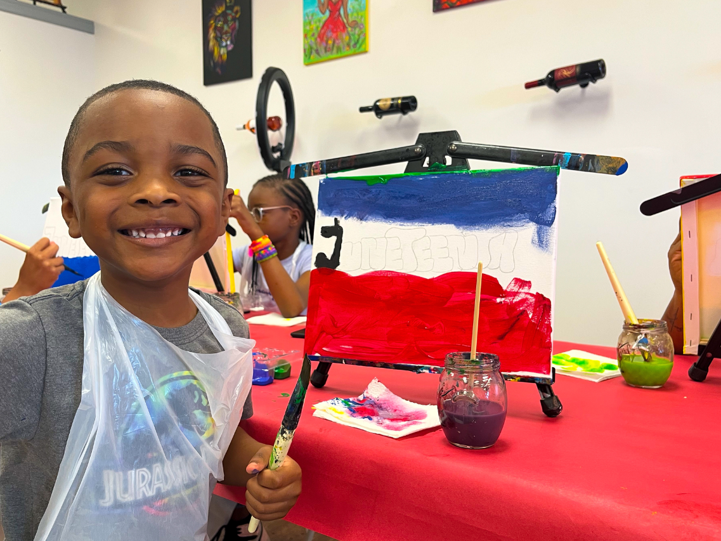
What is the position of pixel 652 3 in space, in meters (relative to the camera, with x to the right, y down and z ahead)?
(1.02, -0.93, 1.91)

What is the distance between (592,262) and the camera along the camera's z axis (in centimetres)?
214

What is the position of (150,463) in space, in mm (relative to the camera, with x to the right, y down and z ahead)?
(-258, 237, 658)

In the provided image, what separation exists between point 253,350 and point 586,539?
794 mm

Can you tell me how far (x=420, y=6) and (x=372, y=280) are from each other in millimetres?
1892

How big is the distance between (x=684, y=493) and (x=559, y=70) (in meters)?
1.76

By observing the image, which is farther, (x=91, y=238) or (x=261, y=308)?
(x=261, y=308)

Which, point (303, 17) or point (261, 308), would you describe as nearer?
point (261, 308)

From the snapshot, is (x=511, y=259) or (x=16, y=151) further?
(x=16, y=151)

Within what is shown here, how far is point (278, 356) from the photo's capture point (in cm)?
114

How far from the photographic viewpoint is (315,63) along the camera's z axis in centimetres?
276

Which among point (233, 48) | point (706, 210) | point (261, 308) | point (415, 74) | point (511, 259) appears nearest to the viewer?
point (511, 259)

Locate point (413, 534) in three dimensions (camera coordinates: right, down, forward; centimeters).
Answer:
(7, 33, 68)

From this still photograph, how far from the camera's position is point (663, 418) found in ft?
2.71

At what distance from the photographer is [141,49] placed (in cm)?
350

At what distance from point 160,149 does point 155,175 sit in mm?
34

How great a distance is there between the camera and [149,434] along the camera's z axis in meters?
0.66

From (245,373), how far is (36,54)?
3.56m

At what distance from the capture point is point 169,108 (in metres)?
0.69

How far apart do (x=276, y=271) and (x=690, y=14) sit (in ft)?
5.37

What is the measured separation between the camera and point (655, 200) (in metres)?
1.08

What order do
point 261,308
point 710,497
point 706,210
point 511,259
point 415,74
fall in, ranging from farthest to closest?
point 415,74 > point 261,308 > point 706,210 > point 511,259 > point 710,497

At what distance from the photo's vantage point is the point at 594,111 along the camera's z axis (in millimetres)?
2061
